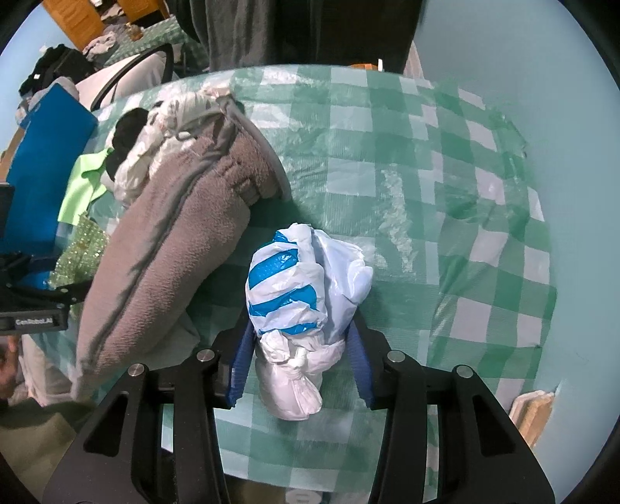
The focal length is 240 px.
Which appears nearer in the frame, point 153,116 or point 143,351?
point 143,351

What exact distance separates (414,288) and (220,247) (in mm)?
119

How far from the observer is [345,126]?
177 millimetres

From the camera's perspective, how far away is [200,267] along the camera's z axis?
4.43 inches

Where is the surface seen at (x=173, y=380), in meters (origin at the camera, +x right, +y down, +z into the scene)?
(-0.045, 0.046, 0.067)

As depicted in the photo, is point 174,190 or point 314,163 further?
point 314,163

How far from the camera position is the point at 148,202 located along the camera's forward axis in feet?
0.420

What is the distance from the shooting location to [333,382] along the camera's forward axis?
138 millimetres

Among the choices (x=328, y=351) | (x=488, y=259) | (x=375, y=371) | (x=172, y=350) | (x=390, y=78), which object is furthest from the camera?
(x=390, y=78)

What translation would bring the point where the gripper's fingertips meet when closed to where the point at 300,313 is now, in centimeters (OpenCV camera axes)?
(-0.1, -1.2, -3.7)

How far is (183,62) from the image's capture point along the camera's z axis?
1.001 metres

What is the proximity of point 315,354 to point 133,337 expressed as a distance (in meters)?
0.089

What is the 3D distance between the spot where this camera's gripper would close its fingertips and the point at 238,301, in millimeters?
52

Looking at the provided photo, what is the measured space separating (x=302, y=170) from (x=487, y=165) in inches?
6.70

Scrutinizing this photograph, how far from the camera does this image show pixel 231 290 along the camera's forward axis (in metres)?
0.160

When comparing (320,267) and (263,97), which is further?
(263,97)

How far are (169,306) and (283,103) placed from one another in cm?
18.9

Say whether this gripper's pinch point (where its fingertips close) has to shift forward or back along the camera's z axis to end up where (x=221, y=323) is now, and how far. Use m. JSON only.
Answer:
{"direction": "forward", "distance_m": 0.027}

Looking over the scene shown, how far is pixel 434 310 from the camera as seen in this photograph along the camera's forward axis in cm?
13.6

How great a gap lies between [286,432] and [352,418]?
0.048 meters

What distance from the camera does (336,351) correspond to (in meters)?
0.101

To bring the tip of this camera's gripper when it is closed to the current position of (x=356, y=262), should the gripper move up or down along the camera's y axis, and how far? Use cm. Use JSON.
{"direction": "up", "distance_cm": 3.1}

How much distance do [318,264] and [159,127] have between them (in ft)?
0.567

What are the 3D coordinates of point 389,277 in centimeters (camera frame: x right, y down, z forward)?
(5.8, 1.7, 14.6)

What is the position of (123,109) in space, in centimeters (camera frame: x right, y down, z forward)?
(-24.5, -19.5, 22.1)

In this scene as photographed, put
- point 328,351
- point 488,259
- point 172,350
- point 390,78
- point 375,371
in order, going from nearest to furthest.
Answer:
point 375,371 < point 328,351 < point 172,350 < point 488,259 < point 390,78

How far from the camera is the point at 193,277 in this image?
0.112 m
